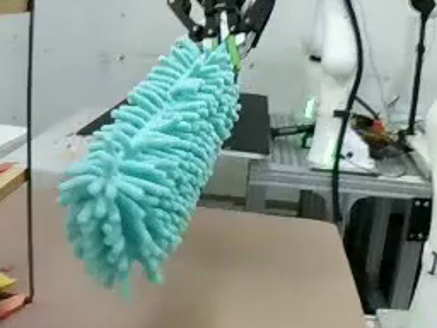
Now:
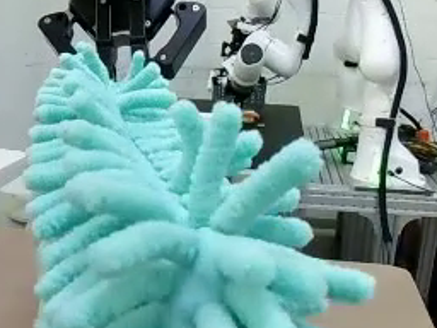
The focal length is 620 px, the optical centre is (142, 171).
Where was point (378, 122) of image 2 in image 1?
[335, 112]
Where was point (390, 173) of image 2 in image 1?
[342, 157]
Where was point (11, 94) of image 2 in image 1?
[0, 75]
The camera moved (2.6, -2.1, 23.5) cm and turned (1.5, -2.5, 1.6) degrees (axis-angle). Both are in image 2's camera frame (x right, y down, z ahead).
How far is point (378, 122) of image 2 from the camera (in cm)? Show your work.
Match in image 1: (335, 112)
Lens distortion: too large to triangulate
Estimated depth: about 159.1 cm
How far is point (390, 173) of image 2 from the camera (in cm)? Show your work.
Match in image 1: (342, 157)
Lens distortion: too large to triangulate
Estimated depth: about 159.0 cm
